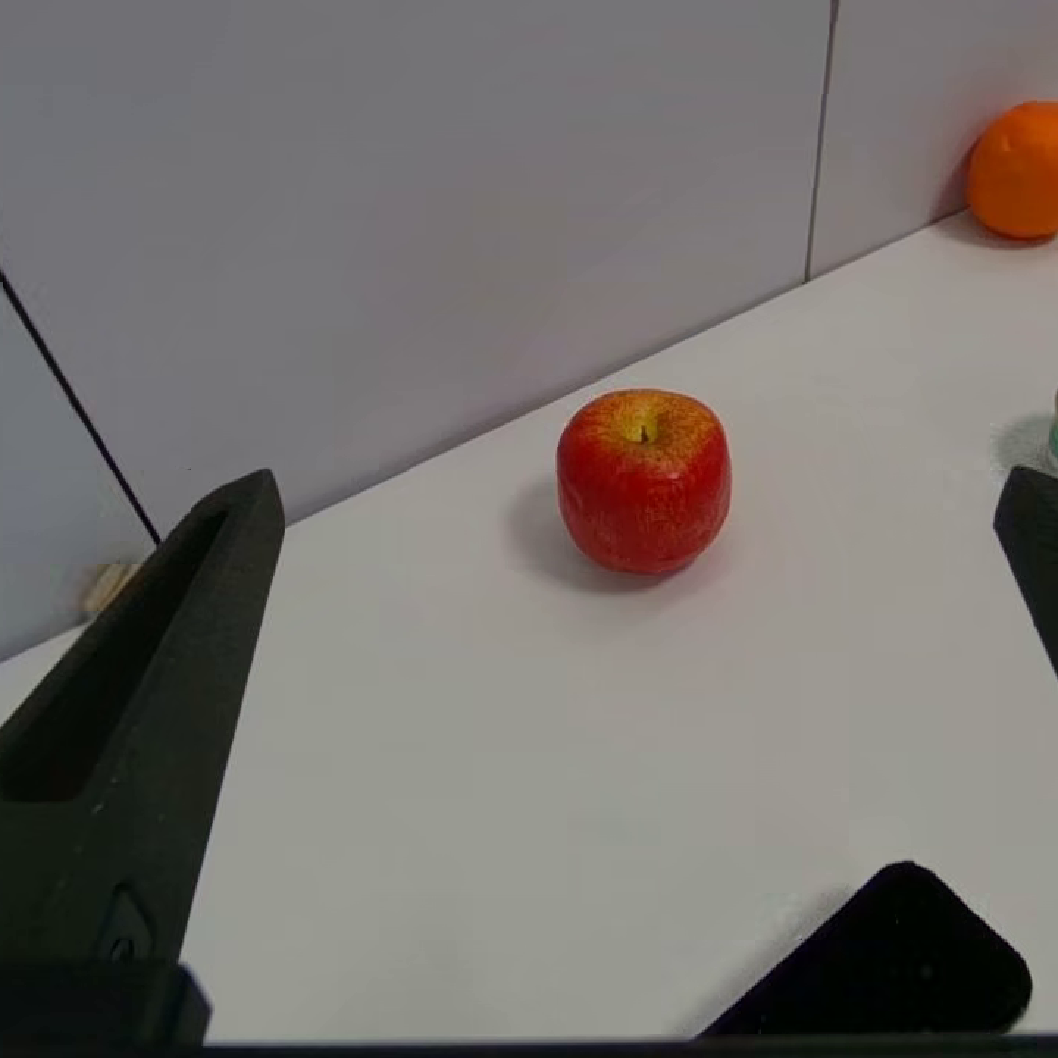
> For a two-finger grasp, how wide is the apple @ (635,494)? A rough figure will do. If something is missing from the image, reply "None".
Something like 7 cm.
